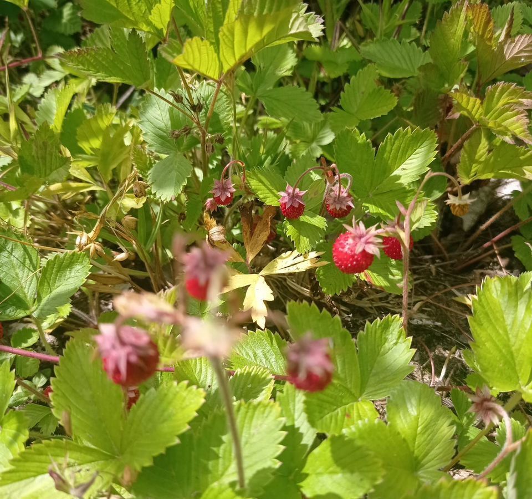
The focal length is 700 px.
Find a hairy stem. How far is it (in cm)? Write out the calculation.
Position in the image: (230, 418)
Endpoints: (217, 358), (245, 485)
Apparent size = sqrt((245 - 217)^2 + (485 - 358)^2) = 130 px
Physical size: about 2.7 cm
Depth = focal length * physical size / apparent size = 700 * 2.7 / 130 = 14.5 cm
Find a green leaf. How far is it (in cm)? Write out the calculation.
Position in the image: (90, 400)
Endpoints: (66, 344), (113, 455)
Apparent size = sqrt((113 - 66)^2 + (455 - 344)^2) = 121 px
Physical size: about 3.1 cm
Depth = focal length * physical size / apparent size = 700 * 3.1 / 121 = 17.9 cm
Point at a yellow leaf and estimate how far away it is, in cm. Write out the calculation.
Position in the image: (293, 263)
Endpoints: (260, 271), (327, 261)
Apparent size = sqrt((327 - 260)^2 + (271 - 261)^2) = 68 px
Physical size: about 2.3 cm
Depth = focal length * physical size / apparent size = 700 * 2.3 / 68 = 23.7 cm
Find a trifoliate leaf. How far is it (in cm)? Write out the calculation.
Position in the image: (423, 426)
Endpoints: (404, 381), (439, 474)
Apparent size = sqrt((439 - 404)^2 + (474 - 381)^2) = 99 px
Physical size: about 2.7 cm
Depth = focal length * physical size / apparent size = 700 * 2.7 / 99 = 19.1 cm
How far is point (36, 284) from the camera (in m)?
0.235
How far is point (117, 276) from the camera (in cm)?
26.9
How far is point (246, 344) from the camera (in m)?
0.217
